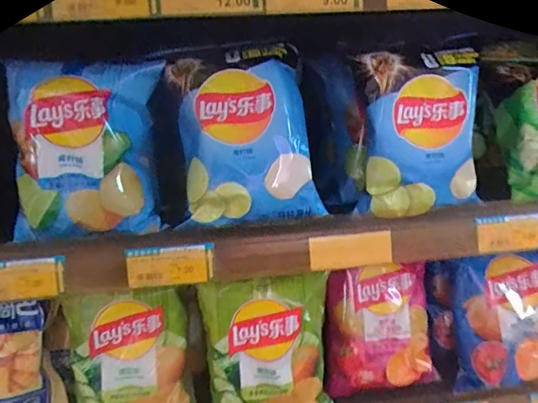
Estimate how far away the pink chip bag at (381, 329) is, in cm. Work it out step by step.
Edge pixels: (381, 265), (381, 388)
Actual span ≈ 17.1 cm
Span in pixels = 388 - 265 = 123 px
Focal length ≈ 440 px
Depth = focal length × actual span / span in pixels = 440 × 17.1 / 123 = 61.2 cm
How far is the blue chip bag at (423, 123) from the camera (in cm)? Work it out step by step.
Edge pixels: (401, 54), (401, 216)
Actual span ≈ 17.7 cm
Span in pixels = 216 - 54 = 162 px
Depth = focal length × actual span / span in pixels = 440 × 17.7 / 162 = 48.1 cm
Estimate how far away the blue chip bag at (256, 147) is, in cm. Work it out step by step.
Edge pixels: (237, 48), (255, 221)
Actual span ≈ 18.5 cm
Span in pixels = √((255 - 237)² + (221 - 48)²) = 174 px
Depth = focal length × actual span / span in pixels = 440 × 18.5 / 174 = 46.8 cm
